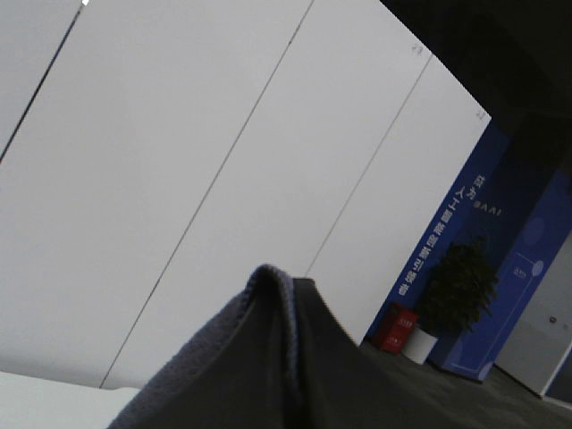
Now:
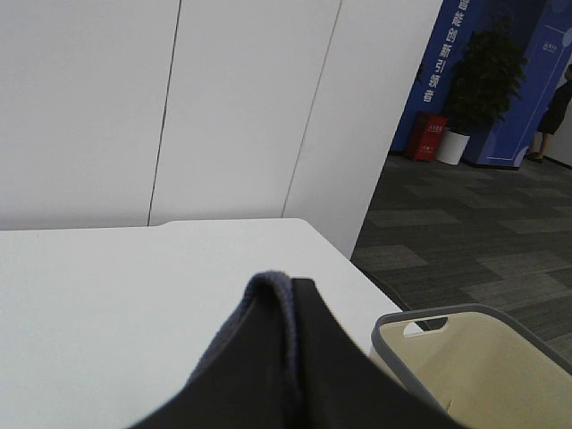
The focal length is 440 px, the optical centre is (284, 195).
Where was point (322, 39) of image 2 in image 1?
[312, 247]
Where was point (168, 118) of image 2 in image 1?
[158, 287]
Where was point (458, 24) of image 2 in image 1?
[438, 233]
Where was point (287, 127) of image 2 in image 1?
hidden
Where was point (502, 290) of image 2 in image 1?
out of view
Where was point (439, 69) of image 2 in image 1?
[416, 267]
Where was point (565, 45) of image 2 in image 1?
[534, 274]
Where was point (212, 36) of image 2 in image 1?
[219, 228]
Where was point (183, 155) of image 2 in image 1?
[160, 324]
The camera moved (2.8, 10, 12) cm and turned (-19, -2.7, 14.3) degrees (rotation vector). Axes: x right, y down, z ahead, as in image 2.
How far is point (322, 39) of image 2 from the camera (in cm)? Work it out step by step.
Match in image 1: (312, 247)
Lens distortion: small
Without the rotation = (312, 247) rotated by (19, 2.7, -14.3) degrees = (327, 89)
Shift in y = 89 - 39 = 50 px
Pixels from centre = 89 - 195 = -106 px
Depth = (focal length * move down - pixels from centre * move ahead) / shift = (440 * 10 - (-106) * 12) / 50 = (4400 - (-1272)) / 50 = 5672 / 50 = 113.4 cm
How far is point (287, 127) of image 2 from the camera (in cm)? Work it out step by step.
Match in image 1: hidden, so can't triangulate
Depth ≈ 120.4 cm
